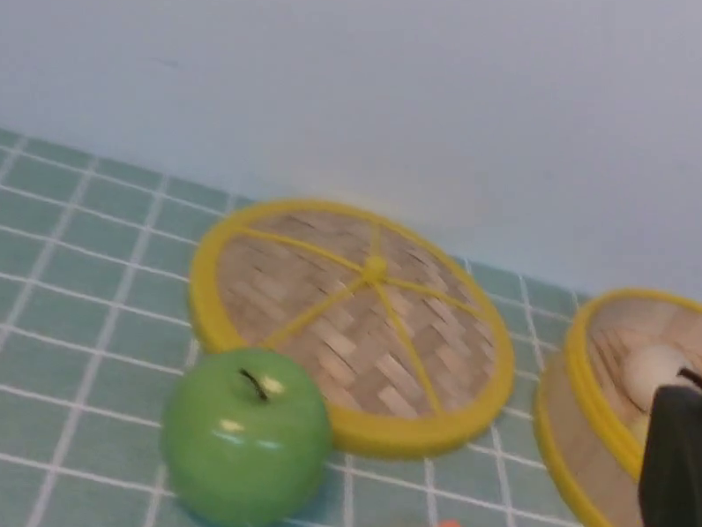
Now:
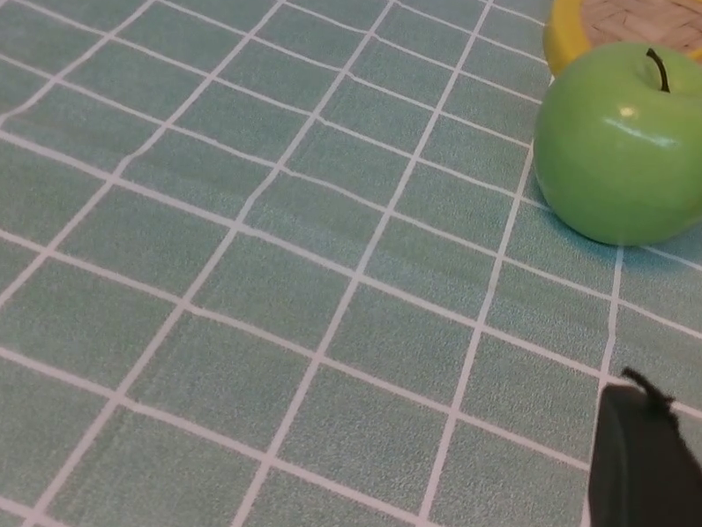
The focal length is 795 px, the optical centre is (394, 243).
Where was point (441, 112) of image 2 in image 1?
[82, 407]
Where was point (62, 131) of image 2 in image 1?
out of view
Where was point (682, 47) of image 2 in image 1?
[301, 304]
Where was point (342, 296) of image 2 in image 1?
out of view
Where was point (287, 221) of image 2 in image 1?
out of view
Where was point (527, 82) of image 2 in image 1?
[170, 351]
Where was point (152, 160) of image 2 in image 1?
out of view
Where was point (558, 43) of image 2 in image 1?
[196, 312]
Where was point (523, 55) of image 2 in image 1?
[167, 320]
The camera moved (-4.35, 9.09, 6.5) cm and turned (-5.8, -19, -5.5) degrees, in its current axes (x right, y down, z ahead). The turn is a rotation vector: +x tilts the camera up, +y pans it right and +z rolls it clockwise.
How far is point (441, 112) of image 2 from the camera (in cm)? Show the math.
Match in image 1: (82, 407)
Lens distortion: small
With the camera's turn undone = (82, 407) rotated by (5.8, 19, 5.5) degrees = (353, 300)
Parallax in y = 300 - 112 = 188 px
Pixels from centre = 300 - 243 = 57 px
Depth = (focal length × move down - pixels from centre × move ahead) / parallax = (795 × 9.09 - 57 × 6.5) / 188 = (7226.55 - 370.5) / 188 = 6856.05 / 188 = 36.5 cm
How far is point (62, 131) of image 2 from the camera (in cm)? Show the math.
Match in image 1: out of view, so can't triangulate
Depth ≈ 29.7 cm
